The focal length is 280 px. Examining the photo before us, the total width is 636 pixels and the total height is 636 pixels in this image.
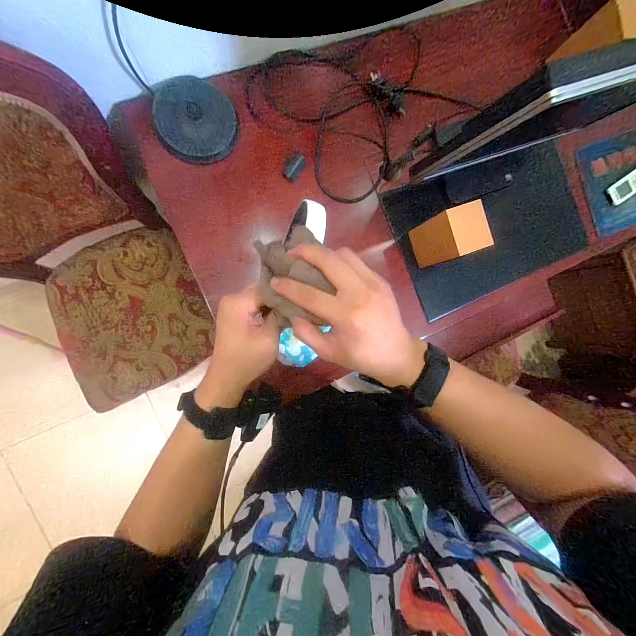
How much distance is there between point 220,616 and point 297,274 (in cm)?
24.2

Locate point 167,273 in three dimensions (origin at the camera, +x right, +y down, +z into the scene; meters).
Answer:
(-0.432, -0.127, 0.808)

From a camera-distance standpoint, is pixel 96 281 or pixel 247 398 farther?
pixel 96 281

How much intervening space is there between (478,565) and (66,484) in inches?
61.41

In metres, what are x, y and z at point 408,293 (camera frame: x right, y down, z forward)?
(0.214, -0.058, 0.665)

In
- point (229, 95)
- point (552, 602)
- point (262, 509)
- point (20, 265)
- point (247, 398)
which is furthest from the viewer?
point (20, 265)

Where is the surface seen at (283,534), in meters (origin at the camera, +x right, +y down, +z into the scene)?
(-0.027, 0.172, 0.224)

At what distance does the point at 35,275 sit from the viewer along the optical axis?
735 mm

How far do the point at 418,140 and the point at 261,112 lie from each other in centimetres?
34.1

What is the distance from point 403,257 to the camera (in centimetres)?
65.2

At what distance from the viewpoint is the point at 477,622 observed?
6.10 inches

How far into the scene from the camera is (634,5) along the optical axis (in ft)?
1.887

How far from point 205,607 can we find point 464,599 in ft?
0.525

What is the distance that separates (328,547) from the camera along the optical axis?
21.2 cm

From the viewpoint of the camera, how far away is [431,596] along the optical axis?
0.165 meters

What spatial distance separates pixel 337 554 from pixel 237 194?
60.8cm

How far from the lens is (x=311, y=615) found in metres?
0.167

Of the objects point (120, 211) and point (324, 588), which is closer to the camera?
point (324, 588)

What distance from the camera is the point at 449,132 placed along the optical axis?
629 millimetres

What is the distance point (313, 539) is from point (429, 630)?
3.65 inches

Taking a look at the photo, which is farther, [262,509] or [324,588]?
[262,509]

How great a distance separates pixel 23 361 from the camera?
3.832 ft

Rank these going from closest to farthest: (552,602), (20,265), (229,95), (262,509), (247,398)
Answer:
1. (552,602)
2. (262,509)
3. (247,398)
4. (229,95)
5. (20,265)
